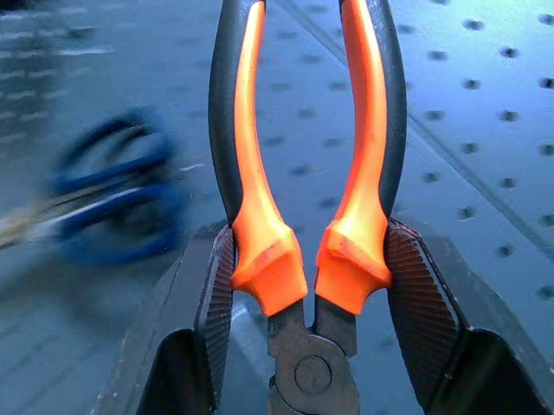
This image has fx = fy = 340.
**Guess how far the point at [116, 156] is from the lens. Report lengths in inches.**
Approx. 7.6in

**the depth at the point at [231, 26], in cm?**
Approx. 9.1cm

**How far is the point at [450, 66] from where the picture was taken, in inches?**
Approx. 7.6in

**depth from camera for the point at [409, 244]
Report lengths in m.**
Approx. 0.077m

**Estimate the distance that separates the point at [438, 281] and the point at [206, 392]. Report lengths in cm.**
Approx. 5.1cm

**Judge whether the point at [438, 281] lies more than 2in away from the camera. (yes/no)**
Yes

